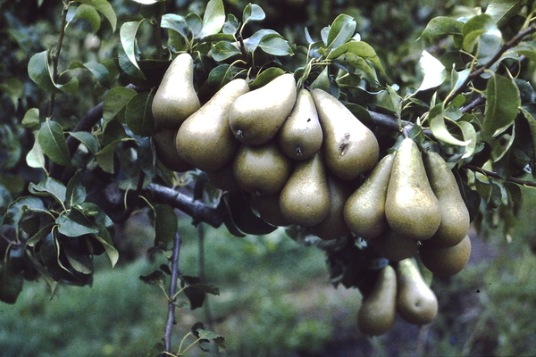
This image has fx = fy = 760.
does the twig seen at (172, 294) sit closer to the lens than pixel (154, 12) does
(yes/no)

no

How far away from the viewer does the green leaf seen at (500, 104) sit in centimeters?

84.6 centimetres

How far from the camera would you say the pear seen at (411, 195) is in centimeters?

86.4 centimetres

Tell me the distance from the viewpoint to the sunlit leaf seen at (54, 143). (Unit: centimeters)

108.0 centimetres

